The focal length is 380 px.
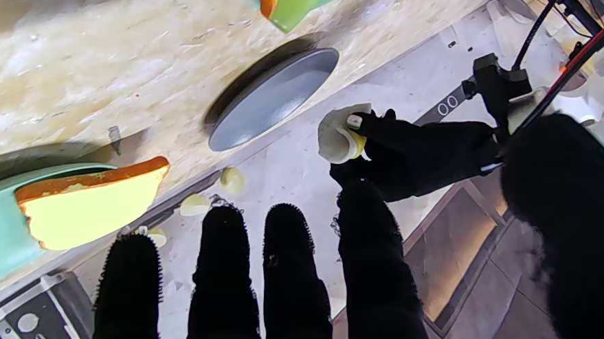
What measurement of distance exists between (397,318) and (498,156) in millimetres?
270

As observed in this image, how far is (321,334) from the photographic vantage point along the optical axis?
103 mm

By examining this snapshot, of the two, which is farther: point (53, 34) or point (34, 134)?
point (34, 134)

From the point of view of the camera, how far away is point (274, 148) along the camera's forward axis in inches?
27.55

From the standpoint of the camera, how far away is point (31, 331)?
46.2 centimetres

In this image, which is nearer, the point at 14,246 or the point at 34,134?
the point at 34,134

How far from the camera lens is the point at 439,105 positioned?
0.870 metres

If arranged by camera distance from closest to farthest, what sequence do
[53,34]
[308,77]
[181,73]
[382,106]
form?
[53,34], [181,73], [308,77], [382,106]

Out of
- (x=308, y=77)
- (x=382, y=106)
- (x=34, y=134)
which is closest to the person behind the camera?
(x=34, y=134)

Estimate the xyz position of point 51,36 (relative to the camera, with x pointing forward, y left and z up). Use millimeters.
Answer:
(176, 114, 61)

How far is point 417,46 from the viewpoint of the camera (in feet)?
2.850

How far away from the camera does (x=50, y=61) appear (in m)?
0.188

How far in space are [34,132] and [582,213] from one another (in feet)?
0.882

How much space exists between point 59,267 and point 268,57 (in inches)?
15.24

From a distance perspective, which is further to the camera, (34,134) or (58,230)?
(58,230)

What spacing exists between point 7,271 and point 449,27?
966mm

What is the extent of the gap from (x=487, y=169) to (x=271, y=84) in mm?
233

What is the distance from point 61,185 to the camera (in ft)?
0.898

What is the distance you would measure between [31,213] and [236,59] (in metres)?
0.195

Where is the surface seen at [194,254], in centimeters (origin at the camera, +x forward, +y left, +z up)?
(57.5, 15.9, -12.8)

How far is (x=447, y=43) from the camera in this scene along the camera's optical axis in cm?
94.4

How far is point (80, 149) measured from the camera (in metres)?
0.284

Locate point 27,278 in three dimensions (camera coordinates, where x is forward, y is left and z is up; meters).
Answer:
(0.473, 0.332, -0.133)
